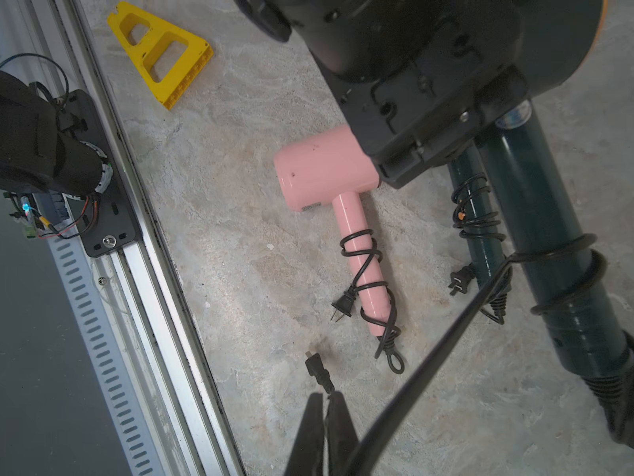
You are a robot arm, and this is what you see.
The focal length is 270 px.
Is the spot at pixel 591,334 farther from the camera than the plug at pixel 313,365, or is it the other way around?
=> plug at pixel 313,365
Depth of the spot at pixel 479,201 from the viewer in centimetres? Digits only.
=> 30.8
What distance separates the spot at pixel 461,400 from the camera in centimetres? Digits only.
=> 33.8
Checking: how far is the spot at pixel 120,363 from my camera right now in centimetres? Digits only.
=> 35.4
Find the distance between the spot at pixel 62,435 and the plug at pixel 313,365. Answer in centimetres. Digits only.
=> 34.6
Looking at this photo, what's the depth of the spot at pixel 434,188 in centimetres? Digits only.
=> 36.0
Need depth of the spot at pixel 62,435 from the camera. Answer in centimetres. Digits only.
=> 34.9
